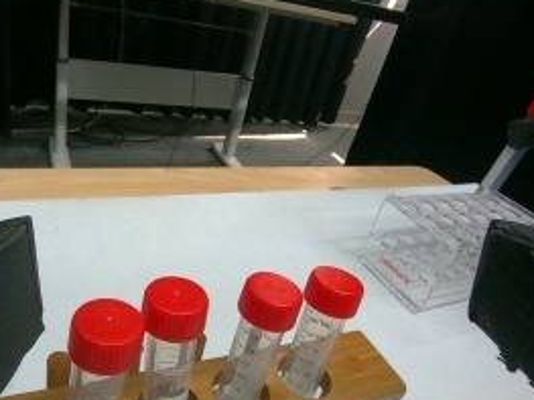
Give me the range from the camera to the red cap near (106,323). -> 12.2 cm.
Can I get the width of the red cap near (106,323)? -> 1.8 cm.
